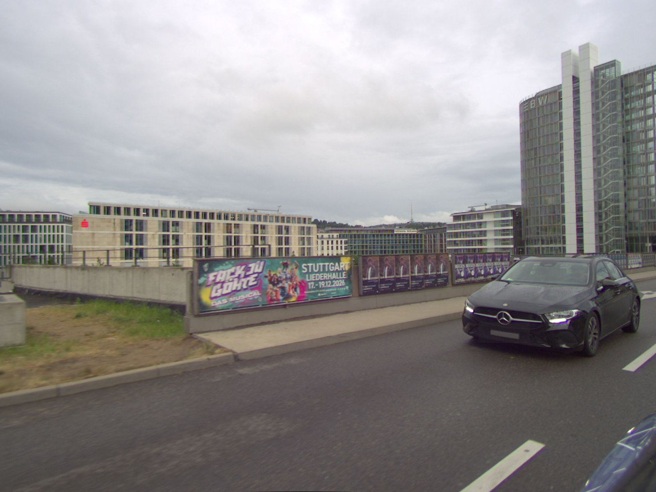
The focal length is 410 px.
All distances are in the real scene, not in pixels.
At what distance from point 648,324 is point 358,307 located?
5669 mm

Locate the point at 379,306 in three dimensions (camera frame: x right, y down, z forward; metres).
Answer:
(1.15, 1.32, 9.24)

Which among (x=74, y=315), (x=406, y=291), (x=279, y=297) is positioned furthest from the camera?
(x=406, y=291)

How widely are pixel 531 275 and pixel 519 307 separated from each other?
2.74 metres

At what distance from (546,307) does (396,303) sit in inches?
168

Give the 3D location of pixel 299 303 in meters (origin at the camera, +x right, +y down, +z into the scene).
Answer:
(-0.57, 1.09, 8.02)

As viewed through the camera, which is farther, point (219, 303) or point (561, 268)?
point (561, 268)

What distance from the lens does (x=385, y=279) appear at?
9.70 meters

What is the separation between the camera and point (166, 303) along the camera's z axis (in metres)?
8.67

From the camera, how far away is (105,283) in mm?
11207

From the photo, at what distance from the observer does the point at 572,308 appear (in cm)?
599

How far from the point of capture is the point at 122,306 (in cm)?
954

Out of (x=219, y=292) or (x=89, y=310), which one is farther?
(x=89, y=310)

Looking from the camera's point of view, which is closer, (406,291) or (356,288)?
(356,288)

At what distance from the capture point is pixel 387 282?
385 inches

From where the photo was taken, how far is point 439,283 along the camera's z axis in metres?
11.4

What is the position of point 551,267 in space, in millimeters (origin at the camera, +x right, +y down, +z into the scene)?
(4248, 400, 8045)

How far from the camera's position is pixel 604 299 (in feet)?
20.1

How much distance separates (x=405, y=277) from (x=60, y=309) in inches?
327

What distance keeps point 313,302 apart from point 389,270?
2.42 meters

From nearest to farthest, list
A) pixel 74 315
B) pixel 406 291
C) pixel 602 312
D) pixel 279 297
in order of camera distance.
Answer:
pixel 602 312 < pixel 279 297 < pixel 74 315 < pixel 406 291

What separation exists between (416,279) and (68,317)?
8.20m

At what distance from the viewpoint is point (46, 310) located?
360 inches
